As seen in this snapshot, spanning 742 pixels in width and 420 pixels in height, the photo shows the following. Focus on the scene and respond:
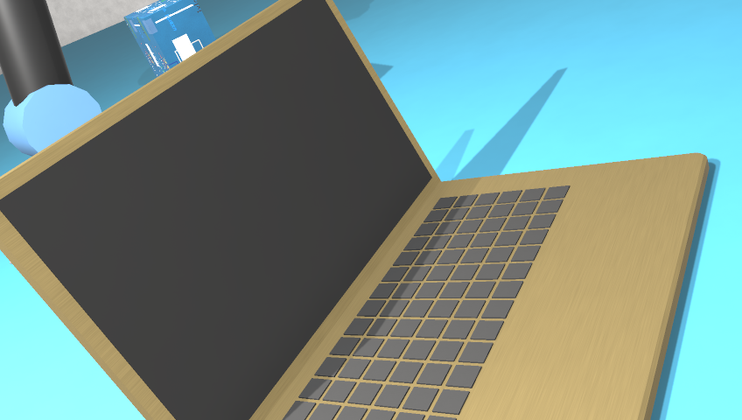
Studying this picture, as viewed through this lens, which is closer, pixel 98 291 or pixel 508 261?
pixel 98 291

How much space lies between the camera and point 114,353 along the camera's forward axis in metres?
0.37

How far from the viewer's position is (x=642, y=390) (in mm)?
336

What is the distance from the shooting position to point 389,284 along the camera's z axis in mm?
504

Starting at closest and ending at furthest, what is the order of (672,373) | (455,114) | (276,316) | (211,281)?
(672,373), (211,281), (276,316), (455,114)

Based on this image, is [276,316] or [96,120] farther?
[276,316]

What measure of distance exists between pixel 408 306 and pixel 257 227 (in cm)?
11.2

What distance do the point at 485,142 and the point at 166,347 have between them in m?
0.40

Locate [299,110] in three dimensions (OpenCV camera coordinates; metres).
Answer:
(-0.051, -0.072, 0.511)

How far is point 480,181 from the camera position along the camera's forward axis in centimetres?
59.0

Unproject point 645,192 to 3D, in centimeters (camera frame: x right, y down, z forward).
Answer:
(18.6, -1.2, 48.0)

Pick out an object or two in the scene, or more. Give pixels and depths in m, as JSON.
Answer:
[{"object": "laptop", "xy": [342, 250], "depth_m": 0.511}]

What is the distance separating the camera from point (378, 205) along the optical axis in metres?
0.55

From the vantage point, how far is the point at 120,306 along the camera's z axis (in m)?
0.38

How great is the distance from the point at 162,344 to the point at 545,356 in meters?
0.21

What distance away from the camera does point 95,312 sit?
0.37 m

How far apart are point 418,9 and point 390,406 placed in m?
1.06

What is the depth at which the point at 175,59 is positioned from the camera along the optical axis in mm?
765
